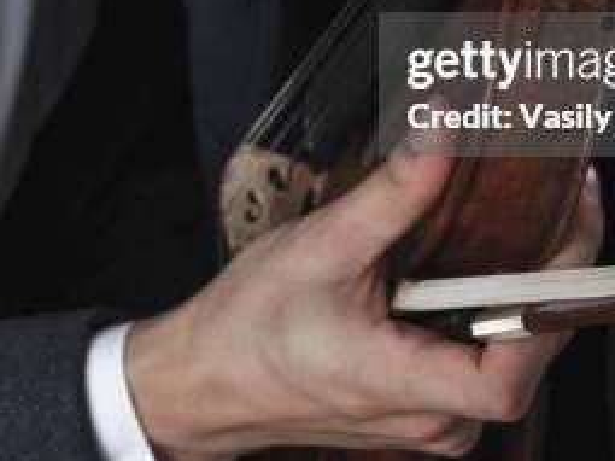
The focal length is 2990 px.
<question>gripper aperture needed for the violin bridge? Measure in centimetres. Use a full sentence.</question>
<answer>The span of the violin bridge from edge to edge is 4.2 centimeters.</answer>
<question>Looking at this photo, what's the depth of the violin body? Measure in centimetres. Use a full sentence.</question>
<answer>The distance from the camera to the violin body comes out to 111.5 centimeters.</answer>
